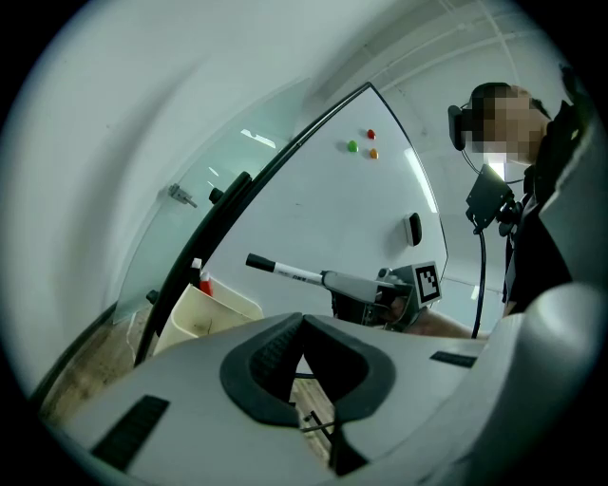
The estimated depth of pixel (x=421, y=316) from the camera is 165 mm.
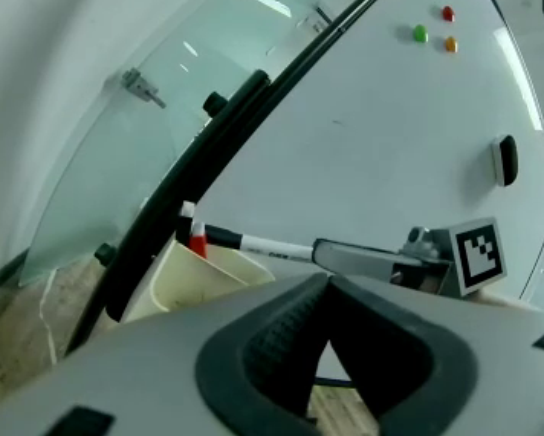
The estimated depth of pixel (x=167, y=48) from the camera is 713 mm.
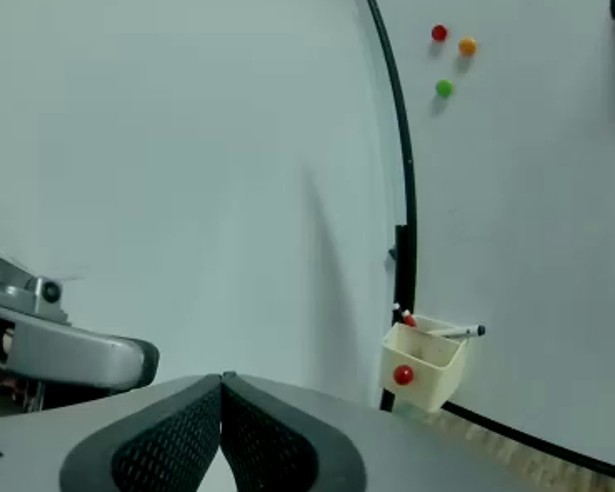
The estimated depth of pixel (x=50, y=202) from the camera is 371 mm.
